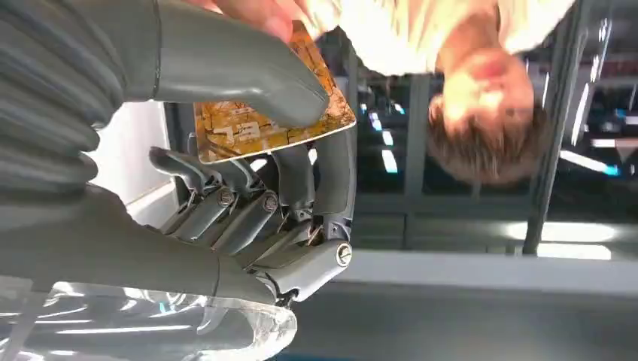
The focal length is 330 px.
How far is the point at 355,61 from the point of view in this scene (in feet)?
9.946

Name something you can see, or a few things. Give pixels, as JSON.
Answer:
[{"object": "orange-gold patterned card", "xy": [264, 124]}]

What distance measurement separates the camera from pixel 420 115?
3023 mm
